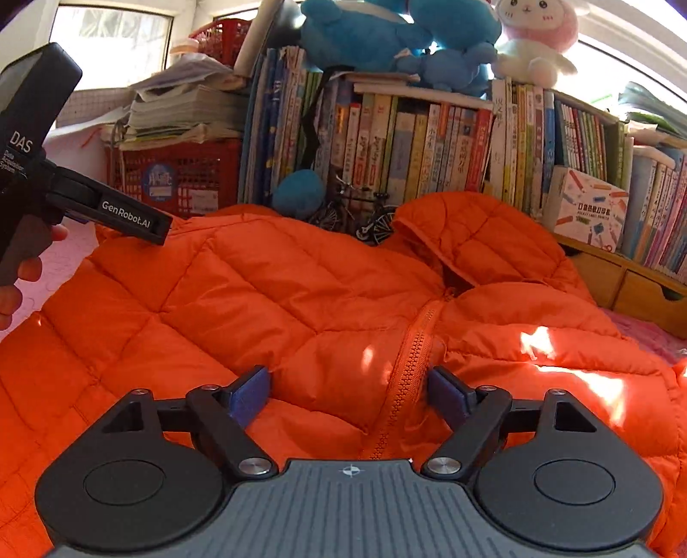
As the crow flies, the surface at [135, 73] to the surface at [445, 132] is 74 cm.
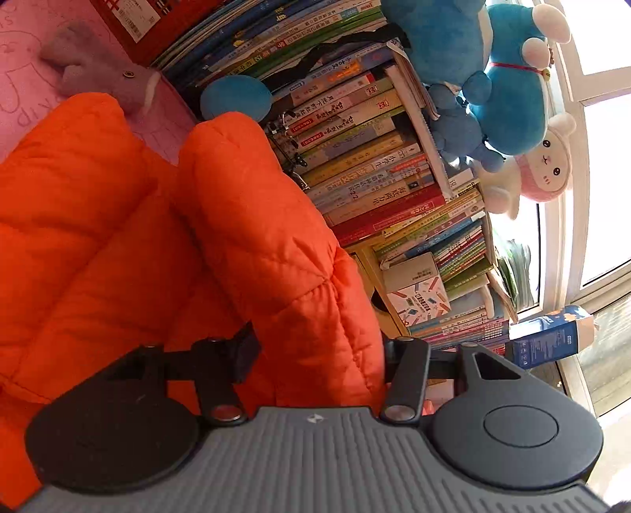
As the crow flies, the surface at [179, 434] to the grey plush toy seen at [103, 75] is 28 cm.
